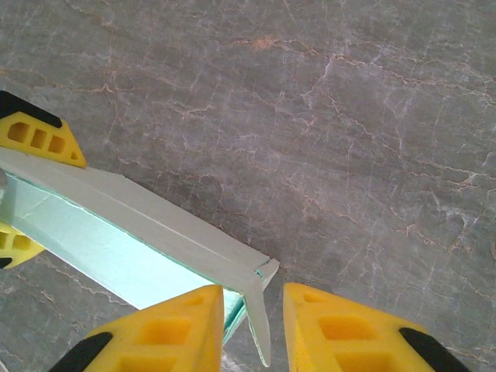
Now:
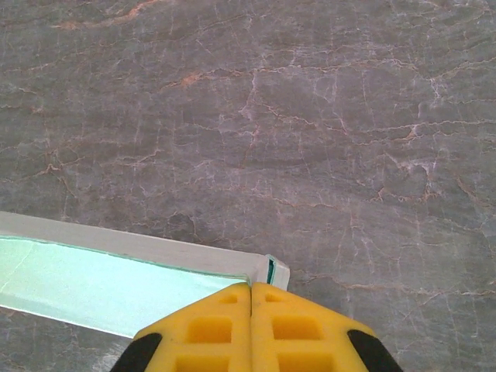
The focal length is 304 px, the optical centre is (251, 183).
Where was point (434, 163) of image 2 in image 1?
[476, 218]
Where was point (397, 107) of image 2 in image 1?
[464, 148]
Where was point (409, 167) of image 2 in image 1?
[448, 214]
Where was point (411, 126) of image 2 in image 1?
[470, 173]
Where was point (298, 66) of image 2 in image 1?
[380, 66]
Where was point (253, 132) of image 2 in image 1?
[308, 122]
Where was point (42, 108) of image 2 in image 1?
[111, 22]
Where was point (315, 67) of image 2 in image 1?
[396, 73]
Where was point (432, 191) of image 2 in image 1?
[460, 244]
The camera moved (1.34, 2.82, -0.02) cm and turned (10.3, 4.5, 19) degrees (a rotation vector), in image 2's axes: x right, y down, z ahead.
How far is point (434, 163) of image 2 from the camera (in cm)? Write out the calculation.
In image 1: (476, 218)
Lens distortion: small
Corrected for the turn = (476, 218) rotated by (-10.3, -4.5, -19) degrees = (452, 201)
Parallax in y = 201 - 163 = 38 px
Pixels from centre = 201 - 183 = 18 px
Depth = (focal length * move down - pixels from centre * move ahead) / parallax = (304 * 2.82 - 18 * (-0.02)) / 38 = (857.28 - (-0.36)) / 38 = 857.64 / 38 = 22.6 cm
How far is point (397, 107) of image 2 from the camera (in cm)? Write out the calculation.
In image 1: (464, 148)
Lens distortion: small
Corrected for the turn = (464, 148) rotated by (-10.3, -4.5, -19) degrees = (414, 143)
Parallax in y = 143 - 107 = 36 px
Pixels from centre = 143 - 183 = -40 px
Depth = (focal length * move down - pixels from centre * move ahead) / parallax = (304 * 2.82 - (-40) * (-0.02)) / 36 = (857.28 - 0.8) / 36 = 856.48 / 36 = 23.8 cm
